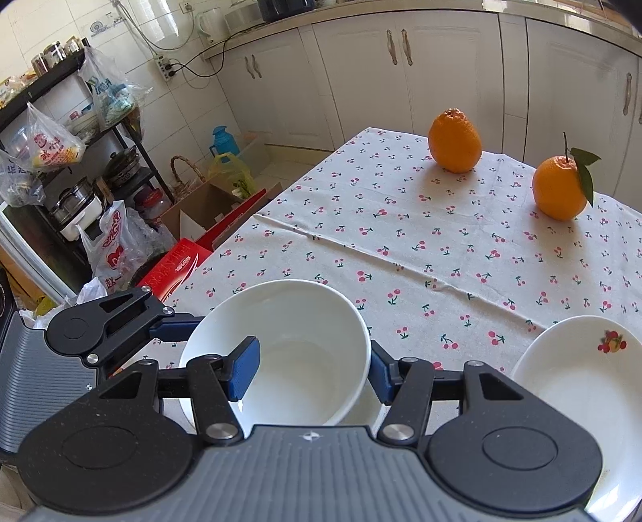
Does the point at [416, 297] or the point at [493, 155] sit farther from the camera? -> point at [493, 155]
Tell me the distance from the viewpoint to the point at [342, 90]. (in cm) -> 110.9
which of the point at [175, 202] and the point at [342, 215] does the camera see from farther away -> point at [175, 202]
